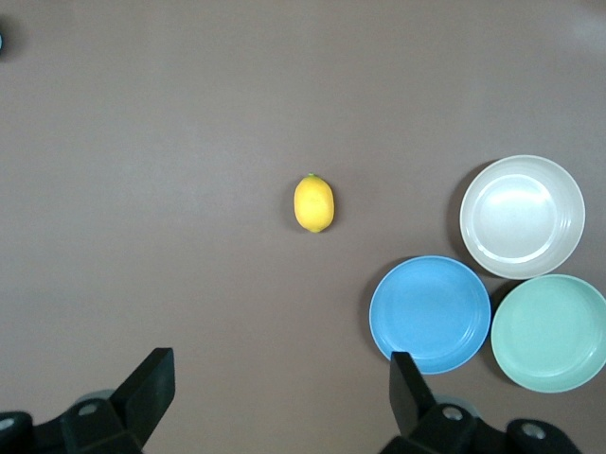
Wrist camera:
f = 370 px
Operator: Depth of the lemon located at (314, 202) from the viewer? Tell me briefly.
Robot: The lemon located at (314, 202) lies at roughly 54.6 cm from the camera.
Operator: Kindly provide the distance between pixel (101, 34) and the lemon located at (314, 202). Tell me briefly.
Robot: The Euclidean distance from pixel (101, 34) to the lemon located at (314, 202) measures 45.5 cm.
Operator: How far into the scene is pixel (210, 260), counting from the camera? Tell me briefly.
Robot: The estimated depth of pixel (210, 260) from the camera is 62.3 cm.
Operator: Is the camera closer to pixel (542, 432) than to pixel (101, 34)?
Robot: yes
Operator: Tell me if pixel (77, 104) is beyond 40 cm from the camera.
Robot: yes
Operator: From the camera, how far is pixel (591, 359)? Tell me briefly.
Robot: Pixel (591, 359) lies at roughly 60.0 cm from the camera.
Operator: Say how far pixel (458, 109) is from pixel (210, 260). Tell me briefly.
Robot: As the crow flies, pixel (458, 109) to pixel (210, 260) is 48.2 cm.
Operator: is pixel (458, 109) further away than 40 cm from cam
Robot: yes
